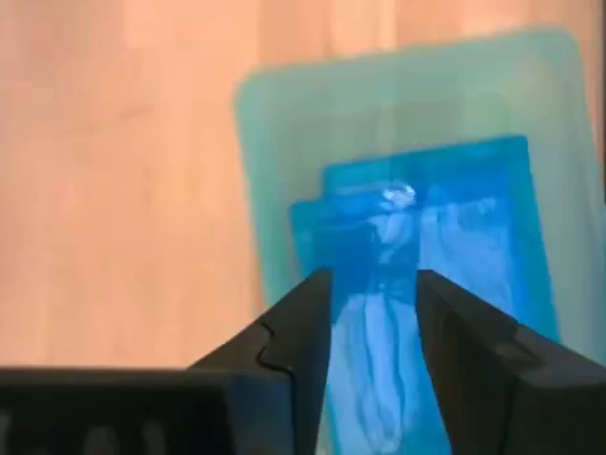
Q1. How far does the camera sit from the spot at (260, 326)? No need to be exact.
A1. 73 mm

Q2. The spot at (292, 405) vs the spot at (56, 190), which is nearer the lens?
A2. The spot at (292, 405)

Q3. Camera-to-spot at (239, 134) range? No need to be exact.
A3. 279 mm

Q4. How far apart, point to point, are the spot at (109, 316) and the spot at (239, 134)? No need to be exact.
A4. 151 mm

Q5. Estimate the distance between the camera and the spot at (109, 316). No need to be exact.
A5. 283 mm

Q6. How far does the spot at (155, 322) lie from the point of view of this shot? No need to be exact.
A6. 281 mm

